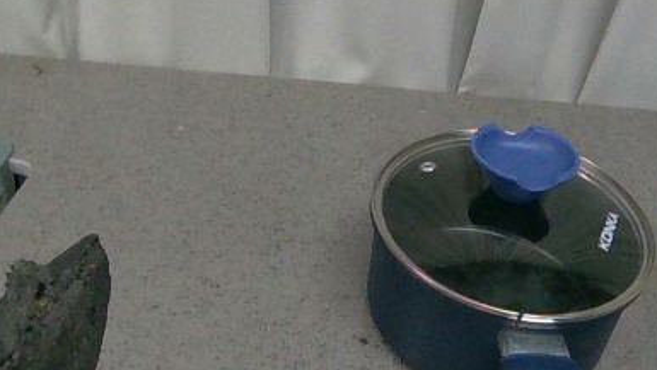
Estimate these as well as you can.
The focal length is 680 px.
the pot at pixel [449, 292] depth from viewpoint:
36.5 cm
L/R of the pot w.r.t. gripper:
Right
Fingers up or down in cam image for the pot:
Down
